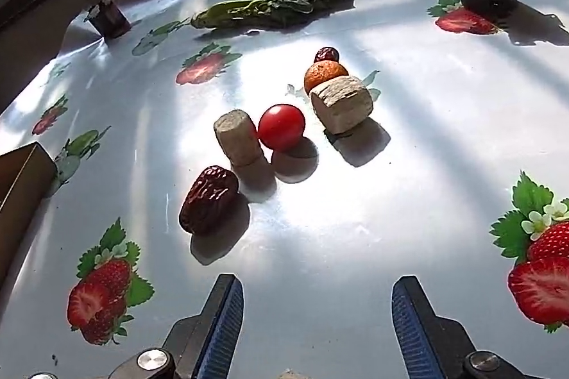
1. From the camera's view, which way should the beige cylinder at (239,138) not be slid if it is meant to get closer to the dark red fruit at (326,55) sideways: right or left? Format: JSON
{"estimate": "left"}
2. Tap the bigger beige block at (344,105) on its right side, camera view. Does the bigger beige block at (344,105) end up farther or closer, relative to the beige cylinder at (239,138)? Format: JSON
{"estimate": "closer"}
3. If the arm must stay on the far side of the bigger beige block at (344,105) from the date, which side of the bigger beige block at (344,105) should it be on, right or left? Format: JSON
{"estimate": "right"}
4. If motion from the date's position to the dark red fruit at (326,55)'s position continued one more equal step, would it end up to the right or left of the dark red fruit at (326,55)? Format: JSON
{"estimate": "right"}
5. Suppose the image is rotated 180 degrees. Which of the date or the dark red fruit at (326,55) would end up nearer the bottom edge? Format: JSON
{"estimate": "the dark red fruit"}
